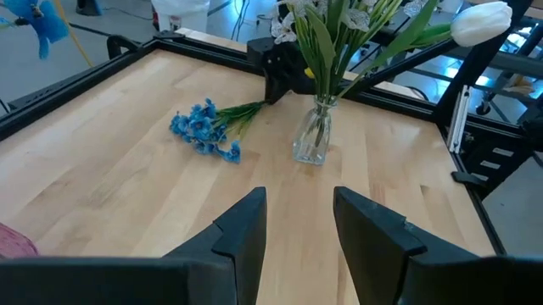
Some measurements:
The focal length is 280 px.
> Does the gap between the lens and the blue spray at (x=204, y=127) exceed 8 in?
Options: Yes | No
Yes
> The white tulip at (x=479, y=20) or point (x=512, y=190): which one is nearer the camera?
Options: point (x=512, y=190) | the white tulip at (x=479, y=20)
the white tulip at (x=479, y=20)
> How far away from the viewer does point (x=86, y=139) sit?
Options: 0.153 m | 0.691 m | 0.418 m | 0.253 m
0.418 m
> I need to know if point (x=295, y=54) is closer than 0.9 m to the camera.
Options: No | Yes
Yes
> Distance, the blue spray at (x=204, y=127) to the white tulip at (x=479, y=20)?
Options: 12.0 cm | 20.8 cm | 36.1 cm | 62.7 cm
36.1 cm
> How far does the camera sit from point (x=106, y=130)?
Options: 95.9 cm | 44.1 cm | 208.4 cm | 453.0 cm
44.1 cm
